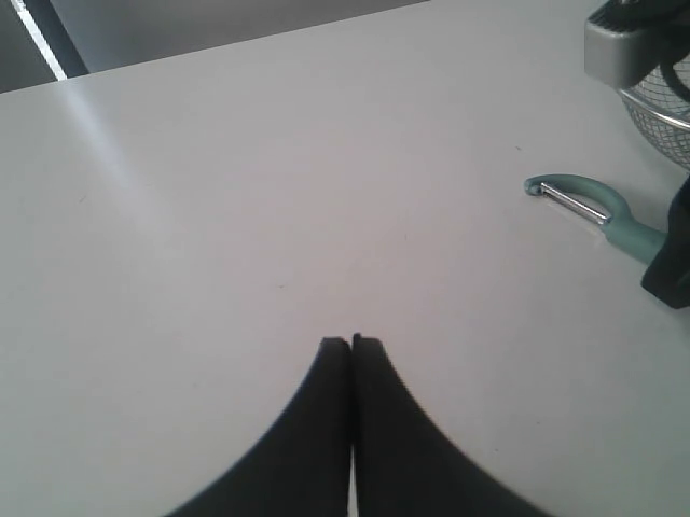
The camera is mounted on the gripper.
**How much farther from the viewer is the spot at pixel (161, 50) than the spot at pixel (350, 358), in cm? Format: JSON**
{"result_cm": 95.3}

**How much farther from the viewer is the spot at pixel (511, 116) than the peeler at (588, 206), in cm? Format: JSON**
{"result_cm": 10.5}

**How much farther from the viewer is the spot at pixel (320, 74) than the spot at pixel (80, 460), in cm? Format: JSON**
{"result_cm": 32.4}

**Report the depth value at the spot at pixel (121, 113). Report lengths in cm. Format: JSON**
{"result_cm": 60.9}

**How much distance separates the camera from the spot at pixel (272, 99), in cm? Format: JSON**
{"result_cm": 56.3}

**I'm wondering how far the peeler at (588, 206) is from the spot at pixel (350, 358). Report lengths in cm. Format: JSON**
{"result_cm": 28.4}

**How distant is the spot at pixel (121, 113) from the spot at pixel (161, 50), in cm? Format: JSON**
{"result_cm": 51.5}

